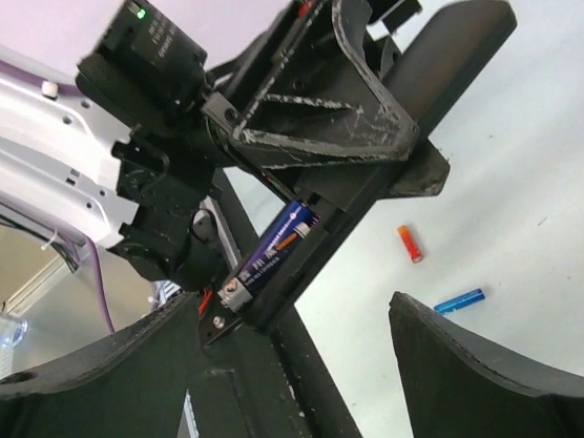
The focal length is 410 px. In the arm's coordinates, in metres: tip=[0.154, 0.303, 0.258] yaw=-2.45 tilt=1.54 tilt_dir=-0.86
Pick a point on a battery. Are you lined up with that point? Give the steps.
Battery: pixel (253, 277)
Where the gripper would land if it went straight down: (297, 305)
Gap right in the image: about -0.015 m
Gap up in the image: about 0.012 m
Image right, in the arm's axes = (cos(yaw), sin(yaw)) = (cos(-2.45), sin(-2.45)) = (-0.770, -0.638)
Image up, in the arm's axes = (-sin(yaw), cos(yaw)) = (0.638, -0.770)
Move = gap right * image right + gap up * image up = -0.015 * (-0.770, -0.638) + 0.012 * (0.638, -0.770) = (0.019, 0.000) m
New position = tip + move = (0.154, 0.303) + (0.019, 0.000) = (0.173, 0.303) m
Length of the move = sqrt(0.019^2 + 0.000^2) = 0.019 m
Lined up (within 0.02 m)? 0.019 < 0.02, so yes
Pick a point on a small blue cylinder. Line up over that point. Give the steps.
Small blue cylinder: pixel (475, 296)
Where the gripper would land if it went straight down: (297, 305)
Gap right in the image: about 0.045 m
Gap up in the image: about 0.106 m
Image right, in the arm's axes = (cos(yaw), sin(yaw)) = (cos(-2.45), sin(-2.45)) = (-0.770, -0.638)
Image up, in the arm's axes = (-sin(yaw), cos(yaw)) = (0.638, -0.770)
Move = gap right * image right + gap up * image up = 0.045 * (-0.770, -0.638) + 0.106 * (0.638, -0.770) = (0.033, -0.110) m
New position = tip + move = (0.154, 0.303) + (0.033, -0.110) = (0.187, 0.193) m
Length of the move = sqrt(0.033^2 + (-0.110)^2) = 0.115 m
Already lined up (within 0.02 m)? 0.115 >= 0.02, so no
